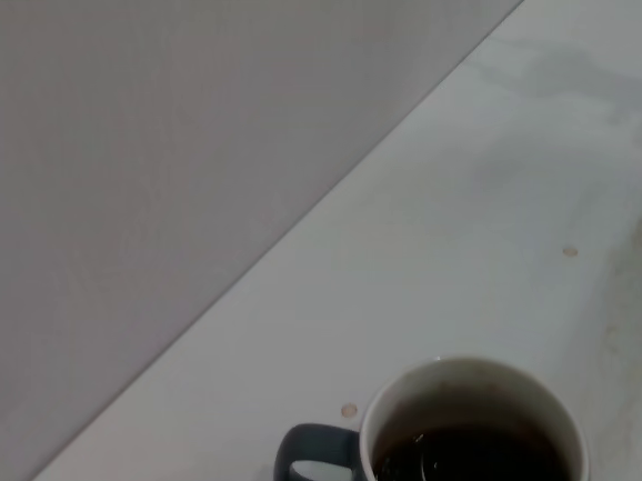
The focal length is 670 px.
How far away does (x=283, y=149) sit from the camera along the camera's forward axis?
0.412 meters

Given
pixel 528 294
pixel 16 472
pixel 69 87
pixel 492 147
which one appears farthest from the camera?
pixel 492 147

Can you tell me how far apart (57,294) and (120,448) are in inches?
3.64

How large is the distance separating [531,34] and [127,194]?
45.3 centimetres

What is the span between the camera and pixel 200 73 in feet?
1.072

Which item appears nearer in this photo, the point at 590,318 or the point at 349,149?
the point at 590,318

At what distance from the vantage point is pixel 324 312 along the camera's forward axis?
40.2 centimetres

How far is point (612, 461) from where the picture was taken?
322 millimetres

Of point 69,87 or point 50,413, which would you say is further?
point 50,413

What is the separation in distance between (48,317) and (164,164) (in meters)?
0.088

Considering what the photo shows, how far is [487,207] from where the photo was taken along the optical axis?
459 millimetres

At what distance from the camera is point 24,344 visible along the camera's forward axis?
0.990ft

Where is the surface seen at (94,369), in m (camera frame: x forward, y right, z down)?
(0.347, -0.115, 0.066)

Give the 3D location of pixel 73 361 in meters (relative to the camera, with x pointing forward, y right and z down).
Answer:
(0.332, -0.120, 0.059)

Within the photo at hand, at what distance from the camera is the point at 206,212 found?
373 millimetres

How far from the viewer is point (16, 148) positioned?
25.9 cm

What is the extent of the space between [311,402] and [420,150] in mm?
232

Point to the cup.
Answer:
(474, 379)
